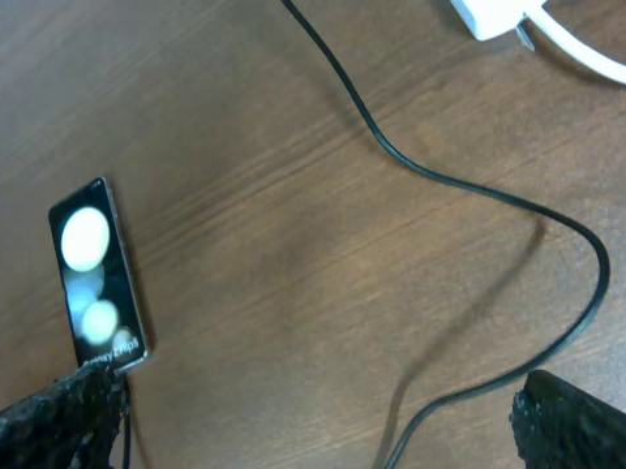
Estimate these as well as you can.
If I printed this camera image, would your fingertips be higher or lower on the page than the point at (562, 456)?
higher
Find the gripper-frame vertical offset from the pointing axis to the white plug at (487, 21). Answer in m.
up: 0.083 m
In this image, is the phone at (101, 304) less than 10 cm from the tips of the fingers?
no
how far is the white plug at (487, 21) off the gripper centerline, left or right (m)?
right: 0.100 m
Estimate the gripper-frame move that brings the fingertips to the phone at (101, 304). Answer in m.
left: 0.184 m, then down: 0.126 m, then forward: 0.218 m
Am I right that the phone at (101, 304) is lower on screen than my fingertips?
no
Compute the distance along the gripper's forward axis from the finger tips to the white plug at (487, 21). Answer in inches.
8.6 in
